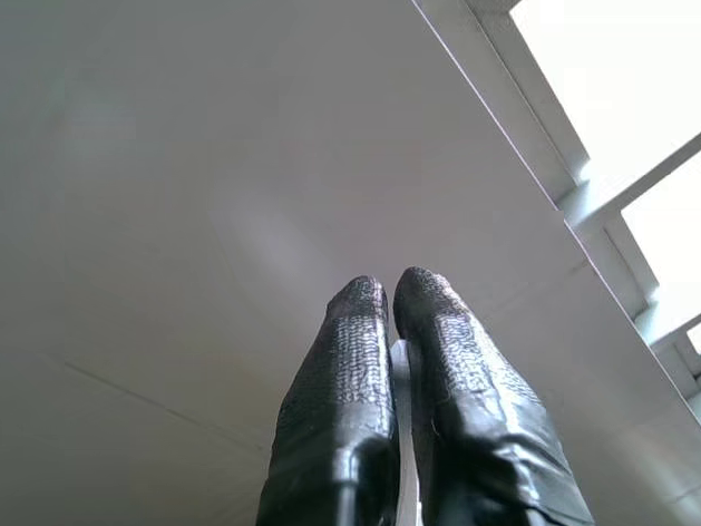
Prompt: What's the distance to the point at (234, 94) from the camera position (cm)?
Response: Maybe 19.9 centimetres.

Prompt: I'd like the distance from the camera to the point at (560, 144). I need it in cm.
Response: I'd estimate 33.8 centimetres.

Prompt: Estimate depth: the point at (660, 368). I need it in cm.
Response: About 36.6 centimetres from the camera.

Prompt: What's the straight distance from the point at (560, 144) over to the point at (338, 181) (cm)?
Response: Roughly 20.2 centimetres.

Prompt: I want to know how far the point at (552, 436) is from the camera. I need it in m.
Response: It's about 0.061 metres away.

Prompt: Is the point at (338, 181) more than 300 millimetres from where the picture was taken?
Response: Nope

